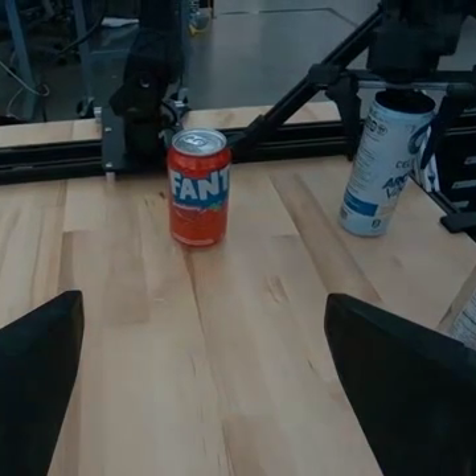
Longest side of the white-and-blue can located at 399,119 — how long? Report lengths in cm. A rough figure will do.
About 16 centimetres
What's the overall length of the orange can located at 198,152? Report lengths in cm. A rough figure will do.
About 12 centimetres
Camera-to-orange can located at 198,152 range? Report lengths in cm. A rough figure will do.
About 41 centimetres
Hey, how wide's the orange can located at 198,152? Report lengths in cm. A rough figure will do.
About 6 centimetres
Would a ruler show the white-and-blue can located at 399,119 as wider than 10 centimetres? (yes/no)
No
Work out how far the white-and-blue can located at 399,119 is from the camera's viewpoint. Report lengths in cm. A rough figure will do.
About 41 centimetres
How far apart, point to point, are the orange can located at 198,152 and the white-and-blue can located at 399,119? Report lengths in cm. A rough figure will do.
About 20 centimetres
